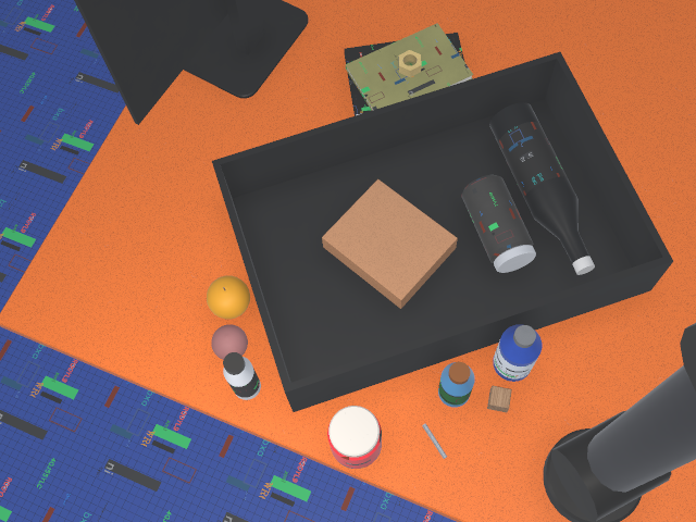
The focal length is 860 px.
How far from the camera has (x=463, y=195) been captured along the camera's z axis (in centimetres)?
141.5

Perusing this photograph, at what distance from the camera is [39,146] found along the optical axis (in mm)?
2542

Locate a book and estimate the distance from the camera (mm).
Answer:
(396,86), 1516 mm

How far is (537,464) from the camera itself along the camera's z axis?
4.222 ft

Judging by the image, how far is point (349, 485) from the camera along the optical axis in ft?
6.95

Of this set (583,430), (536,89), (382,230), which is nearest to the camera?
(583,430)

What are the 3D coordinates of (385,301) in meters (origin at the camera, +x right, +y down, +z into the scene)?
(0.060, 0.066, 1.395)

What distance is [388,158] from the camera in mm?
1499

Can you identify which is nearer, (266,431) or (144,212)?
(266,431)

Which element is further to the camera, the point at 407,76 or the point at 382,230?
the point at 407,76

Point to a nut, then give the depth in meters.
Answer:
[409,58], 1.527 meters

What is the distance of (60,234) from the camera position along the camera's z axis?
147.1 centimetres

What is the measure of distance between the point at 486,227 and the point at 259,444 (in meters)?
1.04

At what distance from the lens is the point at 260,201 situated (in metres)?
1.48

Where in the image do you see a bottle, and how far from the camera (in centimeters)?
(240,376), 124.8 centimeters

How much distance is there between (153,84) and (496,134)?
573mm

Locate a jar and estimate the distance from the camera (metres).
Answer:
(498, 223), 1.363 metres

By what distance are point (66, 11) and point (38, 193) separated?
0.65 m

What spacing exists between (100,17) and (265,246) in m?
0.45

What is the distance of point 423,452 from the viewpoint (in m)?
1.30

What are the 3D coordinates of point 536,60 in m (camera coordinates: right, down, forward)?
(0.310, -0.330, 1.426)
